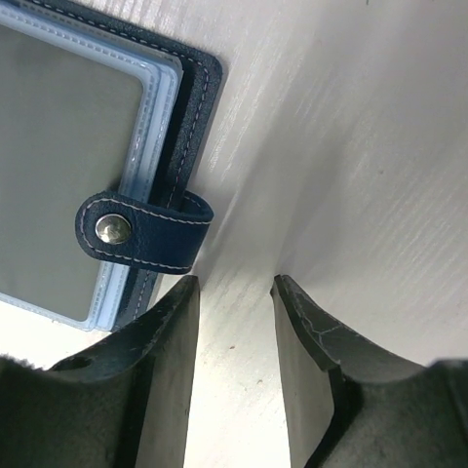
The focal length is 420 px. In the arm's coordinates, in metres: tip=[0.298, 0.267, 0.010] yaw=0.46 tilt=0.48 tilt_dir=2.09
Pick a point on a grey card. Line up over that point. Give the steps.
Grey card: at (42, 104)
Where the gripper would land: (235, 278)
Offset right in the image ≈ -0.054 m
Offset up in the image ≈ 0.062 m
Image right, in the arm's axes = (cos(yaw), sin(yaw)) = (cos(0.46), sin(0.46)) = (0.896, 0.444)
Image up, in the arm's axes = (-sin(yaw), cos(yaw)) = (-0.444, 0.896)
Move = offset right × image right + offset up × image up = -0.054 × (0.896, 0.444) + 0.062 × (-0.444, 0.896) = (-0.076, 0.032) m
Target = tip + move = (0.298, 0.267) + (-0.076, 0.032) = (0.222, 0.299) m
Length of the move = √((-0.076)² + 0.032²) = 0.082 m
Already lined up (within 0.02 m)? 0.082 ≥ 0.02, so no
